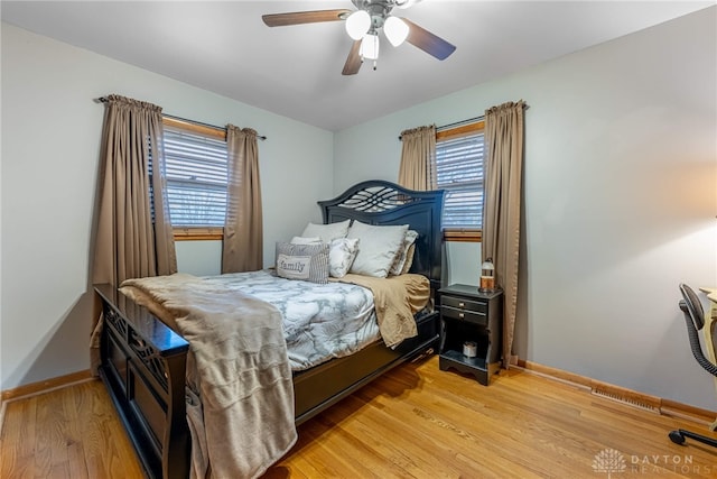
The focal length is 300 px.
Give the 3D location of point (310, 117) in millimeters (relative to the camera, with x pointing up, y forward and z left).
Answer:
(1432, 3492, 558)

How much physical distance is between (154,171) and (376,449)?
8.53ft

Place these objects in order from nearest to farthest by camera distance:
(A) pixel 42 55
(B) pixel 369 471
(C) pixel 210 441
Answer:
(C) pixel 210 441 → (B) pixel 369 471 → (A) pixel 42 55

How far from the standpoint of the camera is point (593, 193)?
2150 mm

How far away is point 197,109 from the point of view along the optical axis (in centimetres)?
279

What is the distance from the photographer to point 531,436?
5.45ft

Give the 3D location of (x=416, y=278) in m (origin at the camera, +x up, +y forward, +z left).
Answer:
(-0.35, 2.65, -0.51)

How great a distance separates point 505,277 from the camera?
2414 mm

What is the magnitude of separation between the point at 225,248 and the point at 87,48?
1.81 metres

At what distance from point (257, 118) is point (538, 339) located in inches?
134

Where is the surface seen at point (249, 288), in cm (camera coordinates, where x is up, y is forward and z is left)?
(-35, 212, 78)

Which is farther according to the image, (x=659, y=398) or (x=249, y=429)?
(x=659, y=398)

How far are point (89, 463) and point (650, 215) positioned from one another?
3.49 meters

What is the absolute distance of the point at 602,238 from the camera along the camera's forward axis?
2.12 m

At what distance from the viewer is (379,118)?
137 inches

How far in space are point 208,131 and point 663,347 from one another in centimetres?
392

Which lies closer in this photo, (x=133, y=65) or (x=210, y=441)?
(x=210, y=441)

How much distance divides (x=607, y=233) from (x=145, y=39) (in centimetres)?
351

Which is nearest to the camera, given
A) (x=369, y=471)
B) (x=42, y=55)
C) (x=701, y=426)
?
(x=369, y=471)

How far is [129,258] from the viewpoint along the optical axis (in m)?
2.31

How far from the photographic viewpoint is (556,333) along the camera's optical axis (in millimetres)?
2318

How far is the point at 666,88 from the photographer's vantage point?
1.89m

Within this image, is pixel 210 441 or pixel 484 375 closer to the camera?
pixel 210 441
